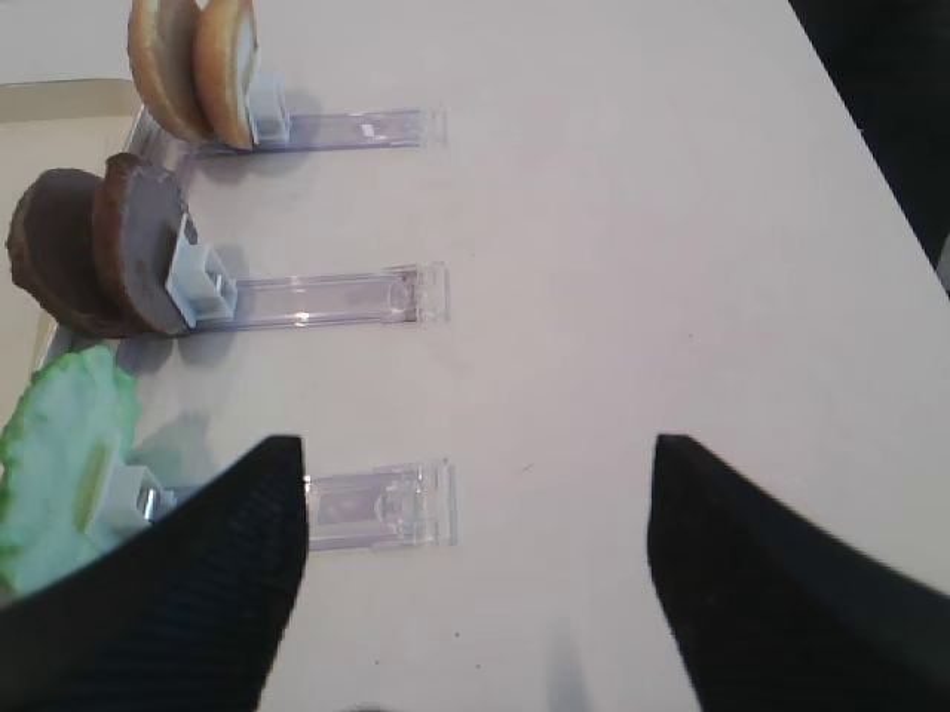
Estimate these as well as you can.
> Current distance from fingertips to the lettuce near 58,462? Use a full sentence.
The lettuce near 58,462 lies roughly 8.7 inches from the fingertips.
